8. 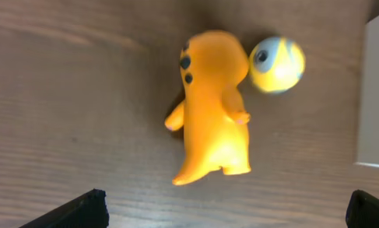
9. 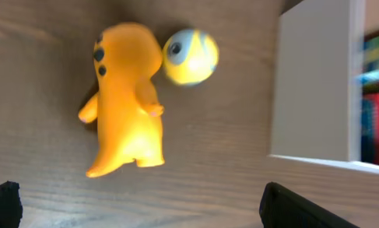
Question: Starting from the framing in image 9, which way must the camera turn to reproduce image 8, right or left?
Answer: left

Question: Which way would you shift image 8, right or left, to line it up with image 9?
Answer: left

